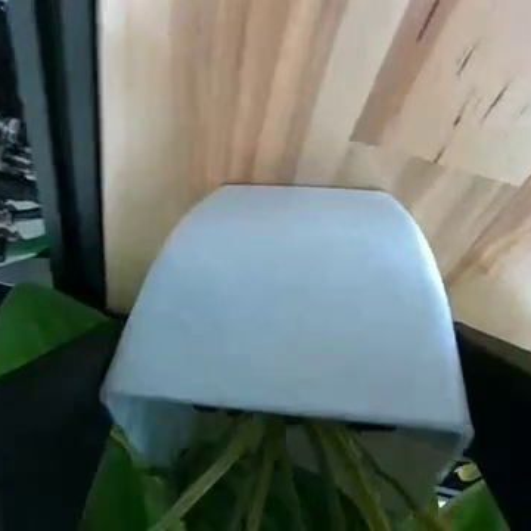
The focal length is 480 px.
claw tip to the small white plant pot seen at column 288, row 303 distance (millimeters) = 22
